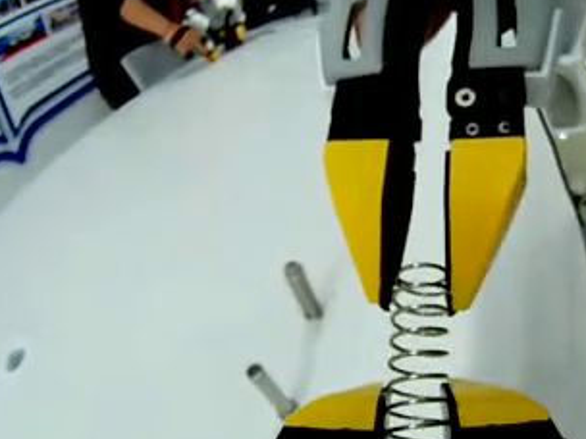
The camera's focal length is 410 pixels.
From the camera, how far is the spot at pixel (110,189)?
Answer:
Roughly 701 millimeters
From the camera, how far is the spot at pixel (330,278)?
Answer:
Roughly 365 millimeters
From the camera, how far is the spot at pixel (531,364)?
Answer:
Roughly 232 millimeters
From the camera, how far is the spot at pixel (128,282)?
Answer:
Roughly 459 millimeters
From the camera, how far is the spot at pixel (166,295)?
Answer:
Roughly 419 millimeters
